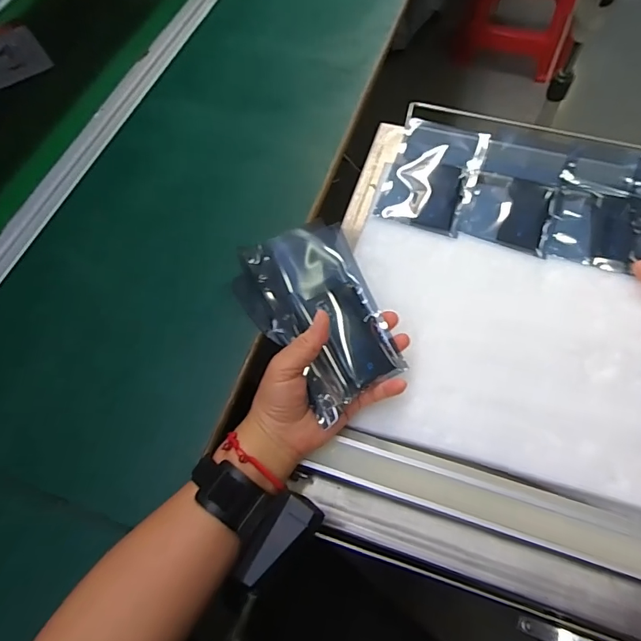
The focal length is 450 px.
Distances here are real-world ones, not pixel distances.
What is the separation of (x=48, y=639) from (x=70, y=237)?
394 millimetres

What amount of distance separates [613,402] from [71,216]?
0.604 m

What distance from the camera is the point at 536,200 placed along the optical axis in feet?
1.639

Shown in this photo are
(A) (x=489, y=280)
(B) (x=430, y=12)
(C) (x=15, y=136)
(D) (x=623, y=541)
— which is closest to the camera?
(D) (x=623, y=541)

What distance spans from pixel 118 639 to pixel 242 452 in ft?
0.442

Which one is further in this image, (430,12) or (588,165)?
(430,12)

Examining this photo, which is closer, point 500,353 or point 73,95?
point 500,353

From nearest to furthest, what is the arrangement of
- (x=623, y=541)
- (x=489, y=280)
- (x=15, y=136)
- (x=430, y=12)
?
(x=623, y=541) → (x=489, y=280) → (x=15, y=136) → (x=430, y=12)

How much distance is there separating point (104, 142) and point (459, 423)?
546 mm

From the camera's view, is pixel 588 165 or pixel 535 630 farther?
pixel 588 165

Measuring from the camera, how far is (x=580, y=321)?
17.26 inches

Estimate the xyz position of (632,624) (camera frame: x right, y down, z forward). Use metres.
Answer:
(0.243, 0.237, 0.349)

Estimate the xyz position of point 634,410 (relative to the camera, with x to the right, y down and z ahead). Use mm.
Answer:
(280, 80, 399)

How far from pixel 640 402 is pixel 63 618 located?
48.1cm

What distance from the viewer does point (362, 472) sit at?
1.276ft

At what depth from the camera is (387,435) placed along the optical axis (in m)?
0.395

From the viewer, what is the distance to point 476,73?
1642 mm

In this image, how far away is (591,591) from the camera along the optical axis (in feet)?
1.173

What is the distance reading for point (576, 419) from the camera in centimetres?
39.9

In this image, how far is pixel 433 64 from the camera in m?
1.581

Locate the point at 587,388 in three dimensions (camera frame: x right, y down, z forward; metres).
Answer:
(0.244, 0.062, 0.409)

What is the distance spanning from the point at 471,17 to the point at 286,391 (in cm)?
170.5

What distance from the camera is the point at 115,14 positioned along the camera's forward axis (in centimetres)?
93.0
